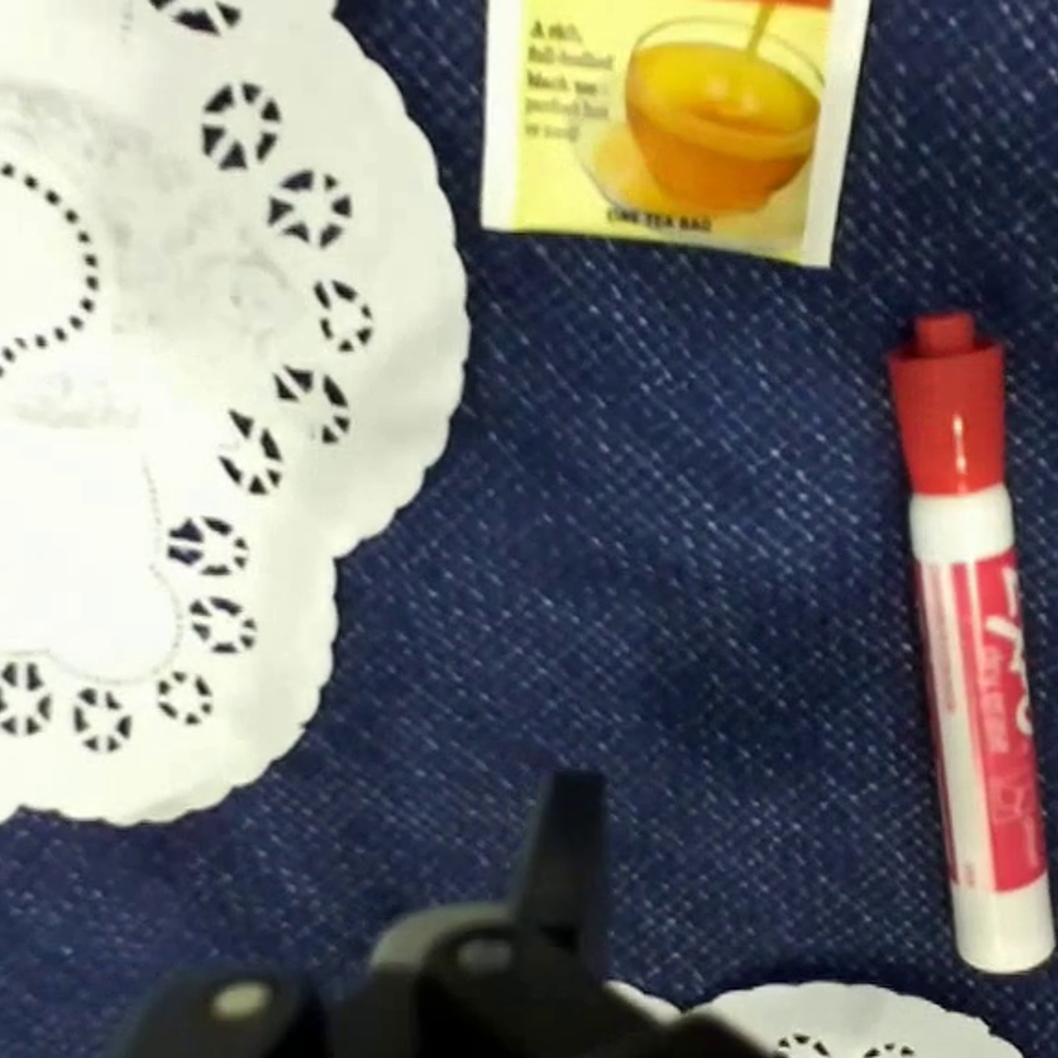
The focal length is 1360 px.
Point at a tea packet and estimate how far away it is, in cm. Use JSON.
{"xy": [666, 132], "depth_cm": 20.9}
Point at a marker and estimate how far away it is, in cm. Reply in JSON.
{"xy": [953, 363], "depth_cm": 21.0}
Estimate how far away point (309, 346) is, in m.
0.22
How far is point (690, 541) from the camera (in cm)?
23.6
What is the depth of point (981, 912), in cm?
24.9
